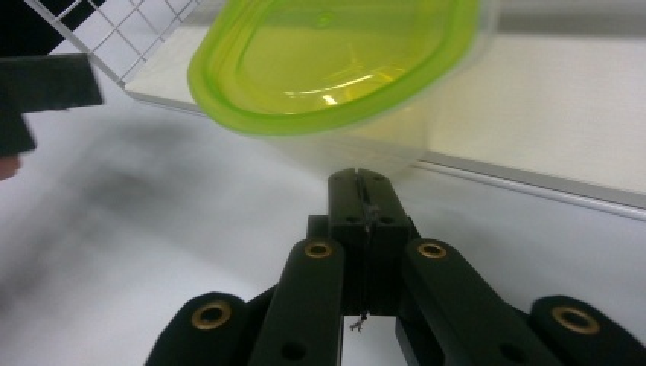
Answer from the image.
What's the range from the camera to pixel <29, 339>? Report lengths in mm.
Answer:
177 mm
Point to the tub, then give the depth in mm. It may not be in the frame, in which case answer n/a.
Answer:
<381, 144>, 158 mm
Can you see the overhanging lid?
Answer:
yes
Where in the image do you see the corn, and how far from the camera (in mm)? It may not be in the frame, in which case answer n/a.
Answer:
n/a
